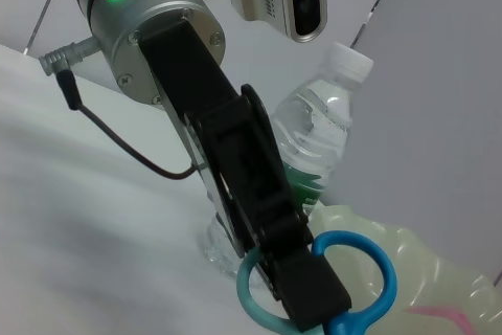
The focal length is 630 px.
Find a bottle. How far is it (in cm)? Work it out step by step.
Location: (310, 121)
Endpoints: (280, 104), (345, 140)
Span in pixels = √((345 - 280)² + (140 - 104)²) = 74 px
Real span ≈ 5.1 cm
Depth = focal length · real span / span in pixels = 630 · 5.1 / 74 = 43.4 cm
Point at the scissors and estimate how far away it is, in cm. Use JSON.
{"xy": [347, 328], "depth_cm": 21.0}
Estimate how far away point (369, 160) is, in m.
0.781
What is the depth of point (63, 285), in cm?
33.3
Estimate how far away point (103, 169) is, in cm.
52.7
